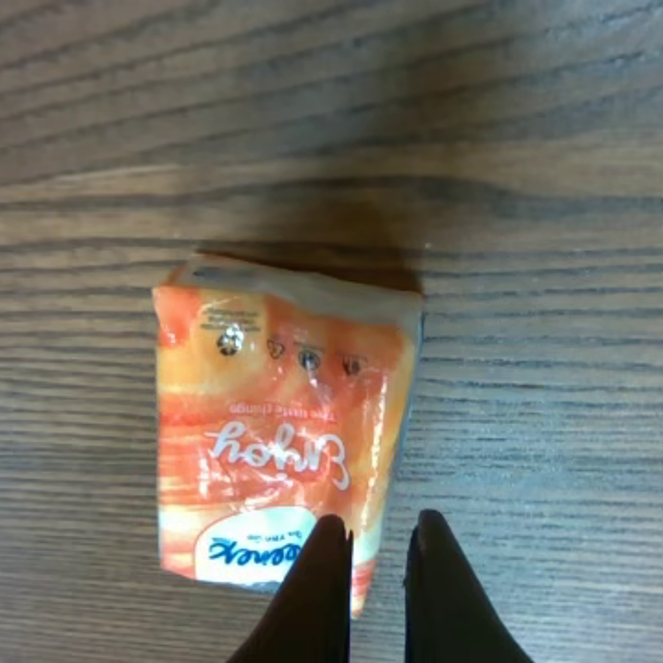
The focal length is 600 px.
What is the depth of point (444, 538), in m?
0.08
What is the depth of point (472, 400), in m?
0.14
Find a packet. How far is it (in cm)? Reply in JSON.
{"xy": [286, 343], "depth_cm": 11.4}
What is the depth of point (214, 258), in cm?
13.1
